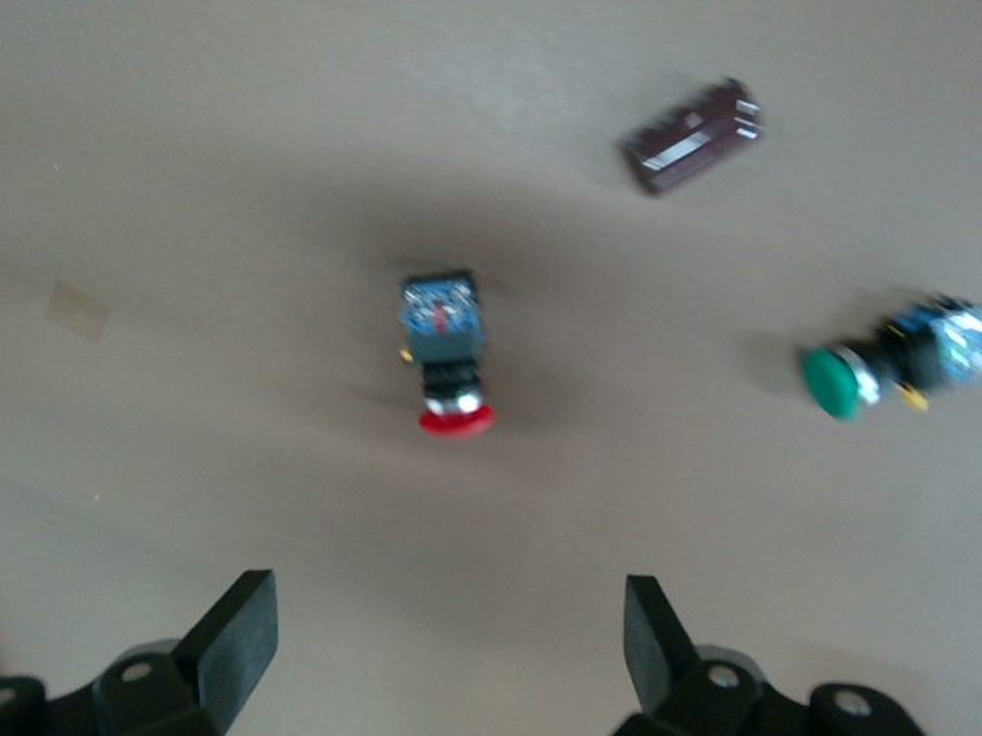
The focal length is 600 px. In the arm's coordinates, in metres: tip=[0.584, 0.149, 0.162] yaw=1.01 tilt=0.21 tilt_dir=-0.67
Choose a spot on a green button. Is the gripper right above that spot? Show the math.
Green button: at (875, 368)
Going straight down, the gripper lands at: (476, 401)
Error right in the image ≈ 0.192 m
Error up in the image ≈ 0.017 m
Image right, in the arm's axes = (cos(yaw), sin(yaw)) = (cos(1.01), sin(1.01)) = (0.532, 0.847)
Image up, in the arm's axes = (-sin(yaw), cos(yaw)) = (-0.847, 0.532)
Move = error right × image right + error up × image up = 0.192 × (0.532, 0.847) + 0.017 × (-0.847, 0.532) = (0.088, 0.172) m
New position = tip + move = (0.584, 0.149) + (0.088, 0.172) = (0.672, 0.321) m
Length of the move = √(0.088² + 0.172²) = 0.193 m
Lined up (within 0.02 m)? 0.193 ≥ 0.02, so no
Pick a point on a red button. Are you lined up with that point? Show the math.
Red button: at (444, 354)
Going straight down, the gripper lands at: (476, 401)
Error right in the image ≈ -0.015 m
Error up in the image ≈ 0.025 m
Image right, in the arm's axes = (cos(yaw), sin(yaw)) = (cos(1.01), sin(1.01)) = (0.532, 0.847)
Image up, in the arm's axes = (-sin(yaw), cos(yaw)) = (-0.847, 0.532)
Move = error right × image right + error up × image up = -0.015 × (0.532, 0.847) + 0.025 × (-0.847, 0.532) = (-0.029, 0.001) m
New position = tip + move = (0.584, 0.149) + (-0.029, 0.001) = (0.555, 0.150) m
Length of the move = √((-0.029)² + 0.001²) = 0.029 m
Lined up (within 0.02 m)? 0.029 ≥ 0.02, so no
